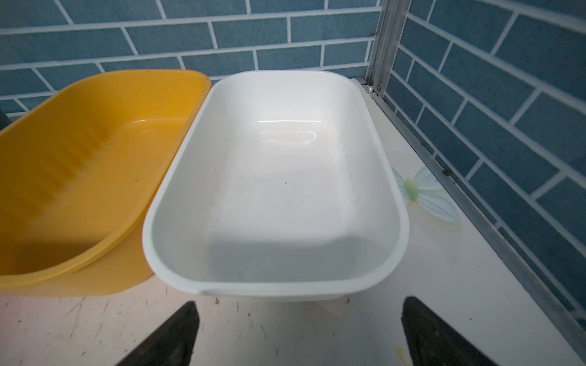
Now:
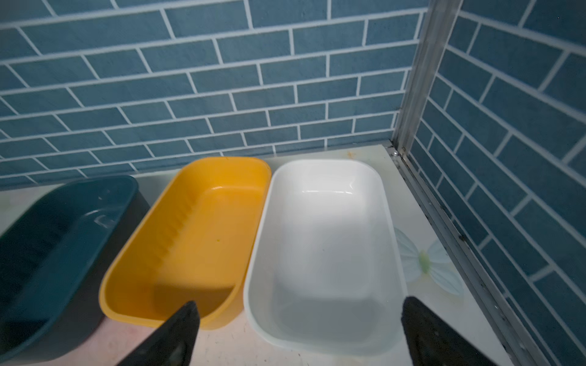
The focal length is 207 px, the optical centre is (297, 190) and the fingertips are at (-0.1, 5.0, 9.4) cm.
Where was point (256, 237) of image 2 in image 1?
[173, 161]
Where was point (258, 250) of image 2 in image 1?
[174, 179]
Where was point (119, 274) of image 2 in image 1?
out of view
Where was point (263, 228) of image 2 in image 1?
[185, 151]
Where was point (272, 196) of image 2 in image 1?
[207, 113]
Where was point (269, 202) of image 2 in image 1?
[200, 119]
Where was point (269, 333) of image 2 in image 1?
[185, 277]
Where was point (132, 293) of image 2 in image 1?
out of view
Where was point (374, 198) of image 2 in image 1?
[352, 121]
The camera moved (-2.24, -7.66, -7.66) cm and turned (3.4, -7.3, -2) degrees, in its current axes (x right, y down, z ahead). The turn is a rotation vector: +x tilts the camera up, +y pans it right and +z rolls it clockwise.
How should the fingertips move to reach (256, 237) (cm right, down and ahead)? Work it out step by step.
Same point in image 1: (173, 161)
Lens distortion: small
With the camera's turn undone = (173, 161) rotated by (-3.4, 7.3, 2) degrees = (208, 171)
Shift in y = 171 - 237 = -66 px
Pixels from centre = 171 - 190 = -19 px
Depth = (focal length · move down - pixels from centre · move ahead) / shift = (207 · (-7.66) - (-19) · (-7.66)) / (-66) = (-1585.62 - 145.54) / (-66) = -1731.16 / (-66) = 26.2 cm
Right of the camera ≈ -5.2 cm
Down from the camera ≈ 5.7 cm
From the fingertips = (right, down, depth) - fingertips = (-5.2, 5.7, 26.2) - (-0.1, 5.0, 9.4) = (-5.1, 0.7, 16.8) cm
Between the fingers? no
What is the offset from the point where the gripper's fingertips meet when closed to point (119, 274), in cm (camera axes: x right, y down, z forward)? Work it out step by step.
Same point in image 1: out of view, so can't triangulate
Depth by eye ≈ 24.4 cm
Right of the camera ≈ -21.1 cm
Down from the camera ≈ 9.2 cm
From the fingertips = (right, down, depth) - fingertips = (-21.1, 9.2, 24.4) - (-0.1, 5.0, 9.4) = (-21.0, 4.2, 15.0) cm
Between the fingers? no
